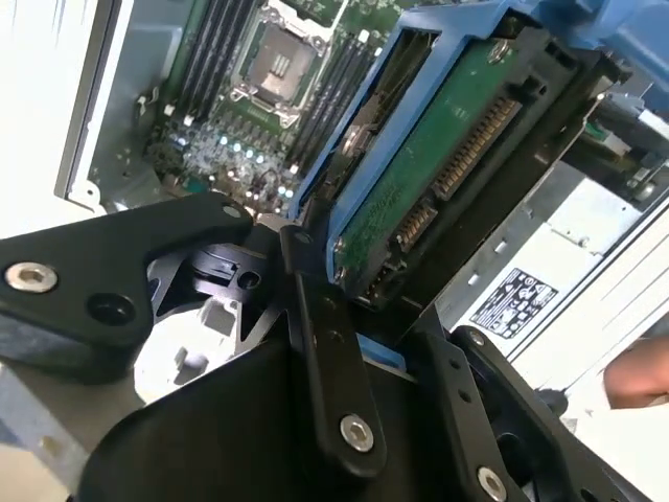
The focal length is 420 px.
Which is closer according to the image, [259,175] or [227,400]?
[227,400]

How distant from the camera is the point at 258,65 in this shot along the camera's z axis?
0.41m

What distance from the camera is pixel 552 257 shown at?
34.3 centimetres

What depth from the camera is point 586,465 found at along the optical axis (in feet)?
0.29

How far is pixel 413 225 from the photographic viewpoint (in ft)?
0.34

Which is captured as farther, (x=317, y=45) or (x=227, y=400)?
(x=317, y=45)

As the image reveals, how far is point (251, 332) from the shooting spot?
0.343 ft

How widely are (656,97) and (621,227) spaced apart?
101 mm

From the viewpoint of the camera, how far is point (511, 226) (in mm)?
363

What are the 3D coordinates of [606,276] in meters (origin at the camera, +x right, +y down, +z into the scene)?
(0.235, 0.024, 0.352)

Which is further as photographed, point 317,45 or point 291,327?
point 317,45

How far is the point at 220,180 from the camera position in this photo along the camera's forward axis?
1.531 ft

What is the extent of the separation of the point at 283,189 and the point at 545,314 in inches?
11.51

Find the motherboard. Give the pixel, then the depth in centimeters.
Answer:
(262, 94), 42.5 centimeters

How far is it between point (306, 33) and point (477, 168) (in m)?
0.36

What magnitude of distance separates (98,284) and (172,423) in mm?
27

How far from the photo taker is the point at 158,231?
0.09 meters

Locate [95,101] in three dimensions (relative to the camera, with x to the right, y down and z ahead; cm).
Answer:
(-17.0, -10.5, 29.4)
